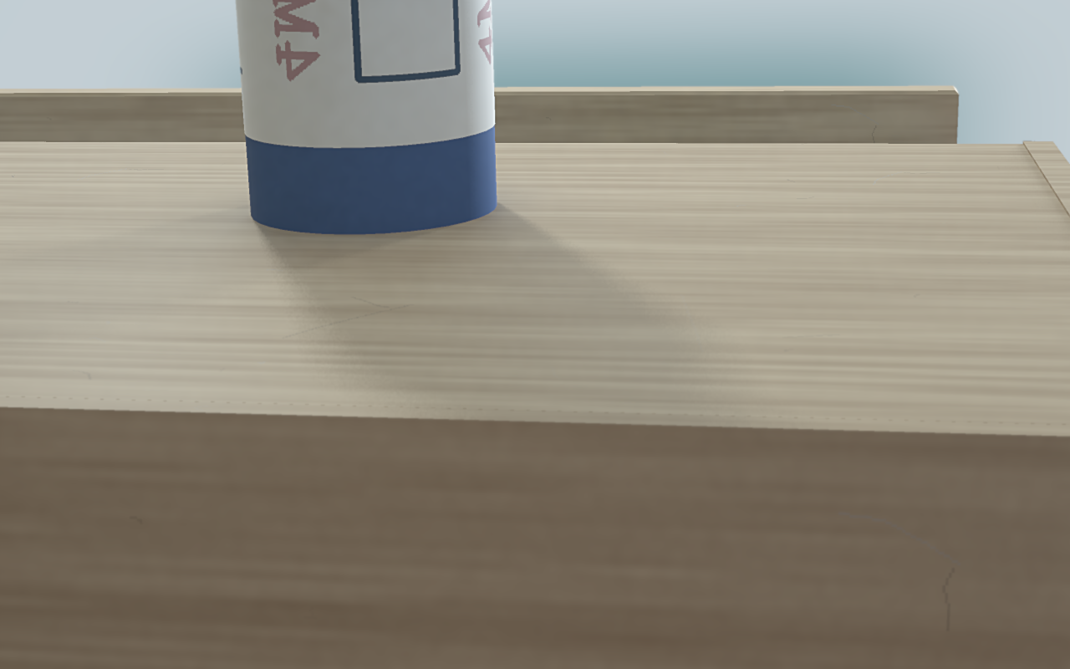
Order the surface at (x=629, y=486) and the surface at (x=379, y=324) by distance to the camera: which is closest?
surface at (x=629, y=486)

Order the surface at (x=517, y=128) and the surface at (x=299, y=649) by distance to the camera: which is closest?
surface at (x=299, y=649)

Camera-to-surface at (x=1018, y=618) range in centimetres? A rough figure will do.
20

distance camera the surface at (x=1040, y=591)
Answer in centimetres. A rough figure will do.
20

